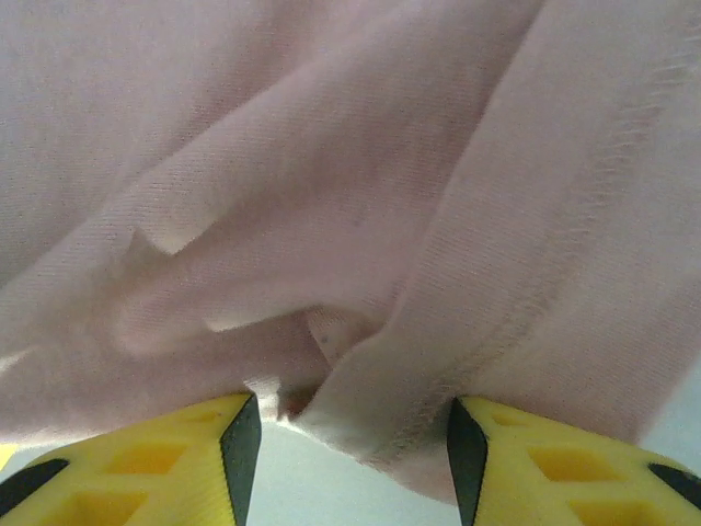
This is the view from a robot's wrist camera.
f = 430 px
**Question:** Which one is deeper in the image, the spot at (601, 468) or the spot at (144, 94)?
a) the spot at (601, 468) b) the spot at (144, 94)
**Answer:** b

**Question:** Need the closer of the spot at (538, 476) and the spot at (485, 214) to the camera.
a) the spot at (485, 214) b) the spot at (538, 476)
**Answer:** b

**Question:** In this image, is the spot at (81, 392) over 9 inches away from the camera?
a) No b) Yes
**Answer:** a

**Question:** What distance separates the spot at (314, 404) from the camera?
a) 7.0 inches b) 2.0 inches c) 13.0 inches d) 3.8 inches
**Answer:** d

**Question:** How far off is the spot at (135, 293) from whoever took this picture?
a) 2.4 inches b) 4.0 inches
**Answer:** b

